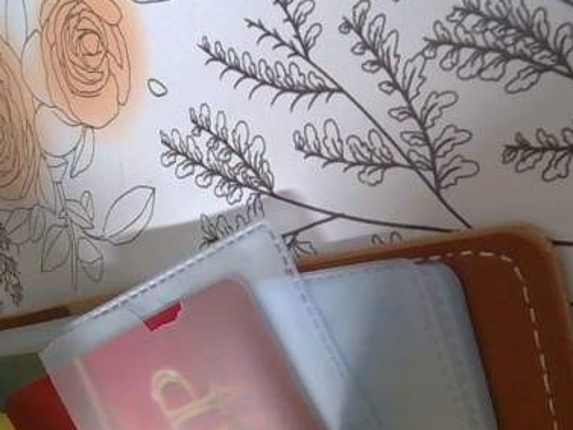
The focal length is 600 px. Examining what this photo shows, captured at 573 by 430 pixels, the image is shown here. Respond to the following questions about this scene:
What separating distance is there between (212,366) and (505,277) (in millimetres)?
50

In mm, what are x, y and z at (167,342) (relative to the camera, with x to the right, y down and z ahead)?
(-19, 21, 100)

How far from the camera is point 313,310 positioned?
88mm

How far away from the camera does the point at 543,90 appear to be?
0.212 ft

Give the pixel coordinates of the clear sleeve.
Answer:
(231,263)

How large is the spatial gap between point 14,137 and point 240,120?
0.223 ft

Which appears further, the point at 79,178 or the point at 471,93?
the point at 79,178

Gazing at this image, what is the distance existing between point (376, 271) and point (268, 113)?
2.9cm

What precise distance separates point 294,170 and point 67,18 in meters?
0.056

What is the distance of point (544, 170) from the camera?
0.218ft

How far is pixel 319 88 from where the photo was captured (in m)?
0.083

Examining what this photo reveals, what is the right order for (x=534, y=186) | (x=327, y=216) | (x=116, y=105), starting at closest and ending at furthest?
(x=534, y=186), (x=327, y=216), (x=116, y=105)

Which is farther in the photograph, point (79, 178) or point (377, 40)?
point (79, 178)

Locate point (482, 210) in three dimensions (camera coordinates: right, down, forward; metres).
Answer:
(0.025, -0.001, 0.072)

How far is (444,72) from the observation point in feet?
0.235

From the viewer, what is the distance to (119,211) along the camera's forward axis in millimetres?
120

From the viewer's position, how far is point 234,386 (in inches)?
3.77

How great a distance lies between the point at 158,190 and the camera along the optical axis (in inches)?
4.35
